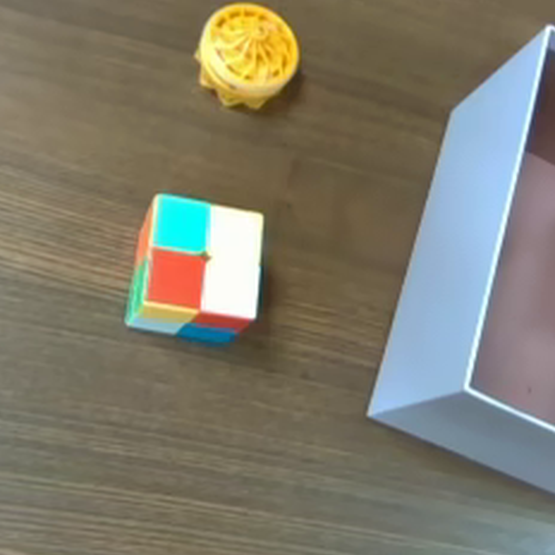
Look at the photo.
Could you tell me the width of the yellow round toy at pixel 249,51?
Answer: 5.0cm
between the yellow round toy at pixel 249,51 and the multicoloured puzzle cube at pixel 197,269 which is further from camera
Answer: the yellow round toy
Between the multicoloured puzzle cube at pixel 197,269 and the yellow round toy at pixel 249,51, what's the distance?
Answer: 13.4cm
